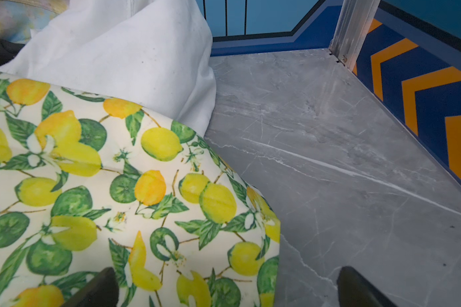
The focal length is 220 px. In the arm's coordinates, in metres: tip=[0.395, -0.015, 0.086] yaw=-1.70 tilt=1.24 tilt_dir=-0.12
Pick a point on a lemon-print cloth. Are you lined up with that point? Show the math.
Lemon-print cloth: at (54, 182)
Spot straight below the gripper: (226, 306)
Offset right in the image: about -0.105 m
Offset up in the image: about 0.053 m
Image right, in the arm's axes = (cos(yaw), sin(yaw)) = (cos(-1.70), sin(-1.70)) = (-0.129, -0.992)
Image up, in the arm's axes = (-sin(yaw), cos(yaw)) = (0.992, -0.129)
Move = offset right * image right + offset up * image up = -0.105 * (-0.129, -0.992) + 0.053 * (0.992, -0.129) = (0.066, 0.097) m
Goal = tip + move = (0.395, -0.015) + (0.066, 0.097) = (0.461, 0.082) m
Distance to move = sqrt(0.066^2 + 0.097^2) = 0.117 m
Lined up (within 0.02 m)? 0.117 >= 0.02, so no
